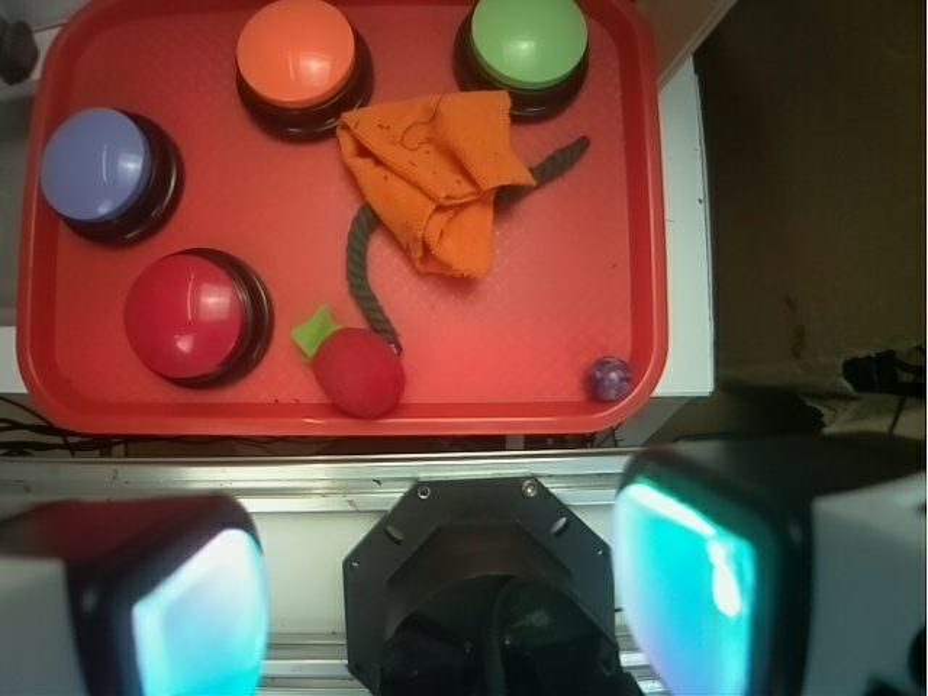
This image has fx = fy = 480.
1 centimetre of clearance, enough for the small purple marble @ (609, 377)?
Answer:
No
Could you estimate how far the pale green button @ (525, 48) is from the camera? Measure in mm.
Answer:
It's 269 millimetres away.
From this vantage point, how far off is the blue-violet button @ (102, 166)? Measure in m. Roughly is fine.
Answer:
About 0.28 metres.
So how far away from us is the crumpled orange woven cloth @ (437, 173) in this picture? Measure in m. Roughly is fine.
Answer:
It's roughly 0.27 metres from the lens.
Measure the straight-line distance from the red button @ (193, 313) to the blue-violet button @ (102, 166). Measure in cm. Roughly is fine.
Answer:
That's roughly 11 centimetres.
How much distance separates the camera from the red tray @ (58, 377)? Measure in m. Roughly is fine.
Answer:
Looks like 0.30 metres.
